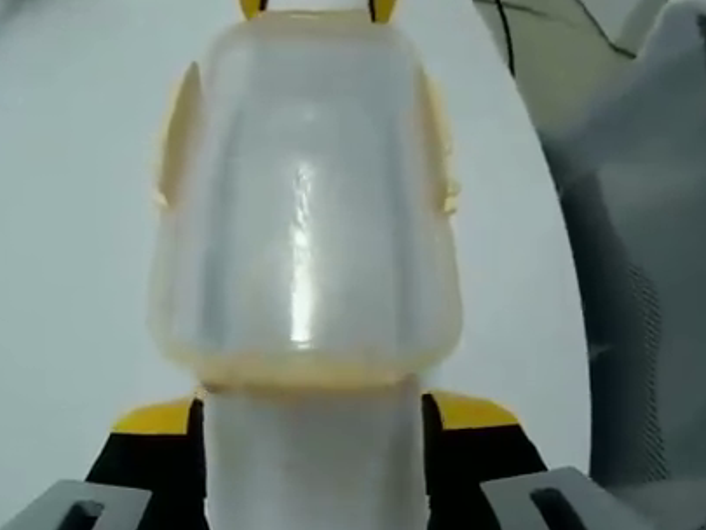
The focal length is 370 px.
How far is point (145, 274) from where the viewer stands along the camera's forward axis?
0.612ft

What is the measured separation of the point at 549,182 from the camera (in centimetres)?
23.6

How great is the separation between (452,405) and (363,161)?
0.164m

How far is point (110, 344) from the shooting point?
171mm

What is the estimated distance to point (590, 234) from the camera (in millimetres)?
239

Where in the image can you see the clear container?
(305,201)

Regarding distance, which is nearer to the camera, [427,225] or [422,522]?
[422,522]

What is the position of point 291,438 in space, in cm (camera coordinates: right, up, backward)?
(-2.8, -8.8, -17.0)

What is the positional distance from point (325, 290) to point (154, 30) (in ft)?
0.933

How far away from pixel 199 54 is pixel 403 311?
247 millimetres

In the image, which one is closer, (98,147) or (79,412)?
(79,412)

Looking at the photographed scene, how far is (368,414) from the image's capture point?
17.8 centimetres

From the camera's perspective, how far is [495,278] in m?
0.209

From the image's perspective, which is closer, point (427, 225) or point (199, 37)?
point (427, 225)

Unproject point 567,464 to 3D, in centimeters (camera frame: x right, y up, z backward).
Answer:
(13.5, -12.6, -17.6)

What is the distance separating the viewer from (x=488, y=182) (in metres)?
0.229

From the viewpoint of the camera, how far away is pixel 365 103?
239 millimetres

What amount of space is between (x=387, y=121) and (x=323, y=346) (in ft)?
0.497
